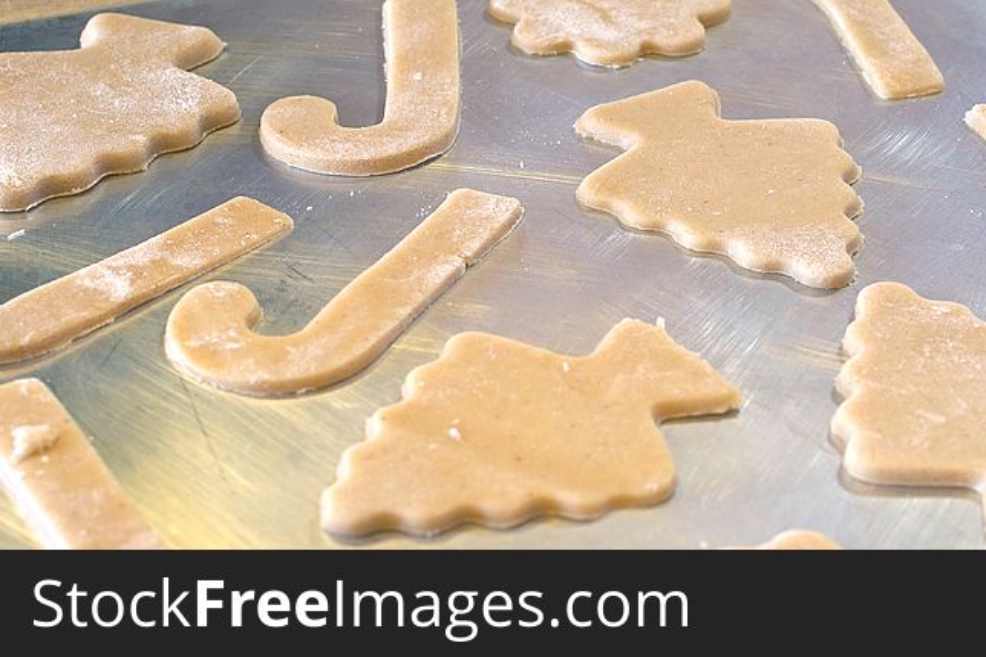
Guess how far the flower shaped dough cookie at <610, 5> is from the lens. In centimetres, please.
60.2
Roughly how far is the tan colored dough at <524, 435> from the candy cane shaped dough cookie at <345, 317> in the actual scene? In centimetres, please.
5.4
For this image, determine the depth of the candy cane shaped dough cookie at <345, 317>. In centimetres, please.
49.2
